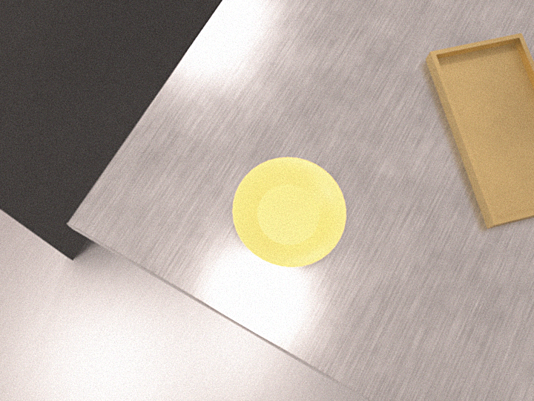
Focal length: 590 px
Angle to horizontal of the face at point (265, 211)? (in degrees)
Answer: 0
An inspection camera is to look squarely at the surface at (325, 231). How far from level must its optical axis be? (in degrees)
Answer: 61
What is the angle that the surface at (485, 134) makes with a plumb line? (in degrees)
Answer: 90
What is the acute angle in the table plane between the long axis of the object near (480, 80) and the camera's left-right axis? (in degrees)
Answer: 76
